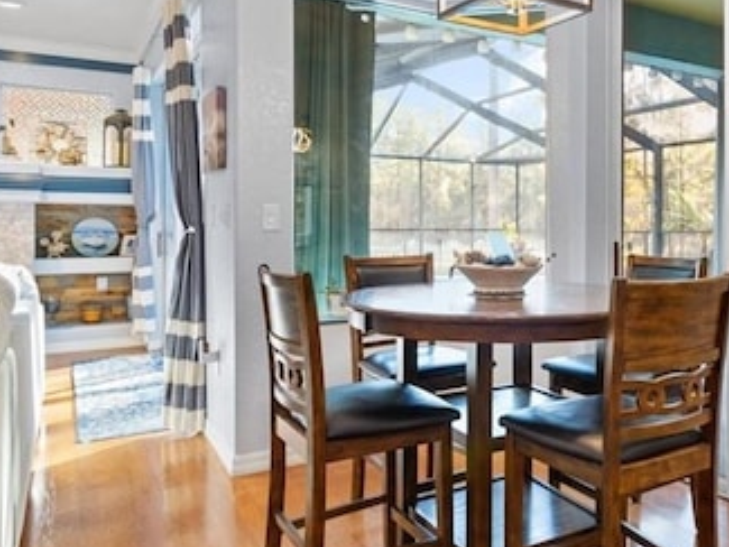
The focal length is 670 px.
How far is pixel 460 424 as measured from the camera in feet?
7.40

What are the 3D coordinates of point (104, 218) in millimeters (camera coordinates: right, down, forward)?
(-2397, -550, 7071)

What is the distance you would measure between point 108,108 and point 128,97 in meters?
0.21

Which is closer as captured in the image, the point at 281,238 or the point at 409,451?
the point at 409,451

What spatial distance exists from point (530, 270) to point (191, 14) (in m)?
2.92

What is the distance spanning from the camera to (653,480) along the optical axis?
1.52 m

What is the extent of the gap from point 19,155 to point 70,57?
103 centimetres

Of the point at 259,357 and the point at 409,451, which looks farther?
the point at 259,357

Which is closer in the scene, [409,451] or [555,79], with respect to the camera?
[409,451]

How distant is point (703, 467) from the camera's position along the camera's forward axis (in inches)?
62.2

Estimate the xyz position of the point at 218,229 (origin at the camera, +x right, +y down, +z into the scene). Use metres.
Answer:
(-0.70, -0.23, 3.63)

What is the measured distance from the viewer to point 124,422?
4249 millimetres

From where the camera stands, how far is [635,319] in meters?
1.42

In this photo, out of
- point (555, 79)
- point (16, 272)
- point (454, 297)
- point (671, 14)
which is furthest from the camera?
point (16, 272)

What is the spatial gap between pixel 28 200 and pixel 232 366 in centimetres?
384

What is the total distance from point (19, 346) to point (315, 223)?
1.49 meters

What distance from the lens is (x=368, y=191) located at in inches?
151

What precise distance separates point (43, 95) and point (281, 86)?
440 centimetres

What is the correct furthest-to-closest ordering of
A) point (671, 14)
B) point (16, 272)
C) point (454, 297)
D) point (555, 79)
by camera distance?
point (16, 272) → point (555, 79) → point (671, 14) → point (454, 297)

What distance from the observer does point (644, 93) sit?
3.07 meters

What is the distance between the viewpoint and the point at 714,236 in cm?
267

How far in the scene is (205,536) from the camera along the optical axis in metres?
2.66

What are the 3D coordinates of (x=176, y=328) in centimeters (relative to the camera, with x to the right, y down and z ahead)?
(-95, 28, 386)
